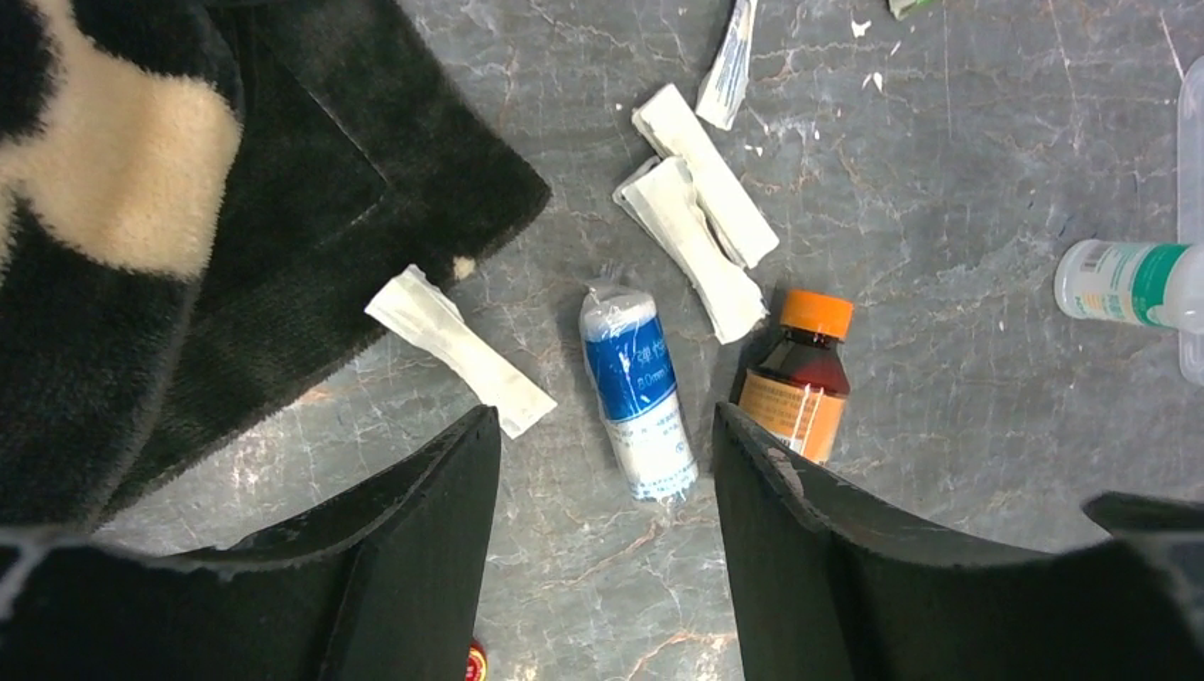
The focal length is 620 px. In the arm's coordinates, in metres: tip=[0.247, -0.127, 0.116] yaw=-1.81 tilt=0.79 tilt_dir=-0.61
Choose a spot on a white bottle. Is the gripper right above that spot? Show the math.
White bottle: at (1122, 283)
Where the gripper would land: (514, 350)
Error right in the picture ~ 0.314 m
Error up in the picture ~ 0.021 m
Picture right, in the arm's axes = (cos(yaw), sin(yaw)) = (cos(-1.81), sin(-1.81)) = (-0.237, -0.972)
Picture up, in the arm's axes = (-sin(yaw), cos(yaw)) = (0.972, -0.237)
Move = error right * picture right + error up * picture up = 0.314 * (-0.237, -0.972) + 0.021 * (0.972, -0.237) = (-0.054, -0.310) m
Goal = tip + move = (0.247, -0.127) + (-0.054, -0.310) = (0.193, -0.437) m
Length of the move = sqrt((-0.054)**2 + (-0.310)**2) = 0.315 m
Lined up (within 0.02 m)? 0.315 >= 0.02, so no
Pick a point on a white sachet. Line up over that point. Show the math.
White sachet: at (412, 305)
Where the gripper would land: (514, 350)
Error right in the picture ~ -0.040 m
Error up in the picture ~ 0.021 m
Picture right, in the arm's axes = (cos(yaw), sin(yaw)) = (cos(-1.81), sin(-1.81)) = (-0.237, -0.972)
Picture up, in the arm's axes = (-sin(yaw), cos(yaw)) = (0.972, -0.237)
Move = error right * picture right + error up * picture up = -0.040 * (-0.237, -0.972) + 0.021 * (0.972, -0.237) = (0.030, 0.034) m
Goal = tip + move = (0.247, -0.127) + (0.030, 0.034) = (0.277, -0.093) m
Length of the move = sqrt(0.030**2 + 0.034**2) = 0.045 m
Lined up already (within 0.02 m)? 0.045 >= 0.02, so no
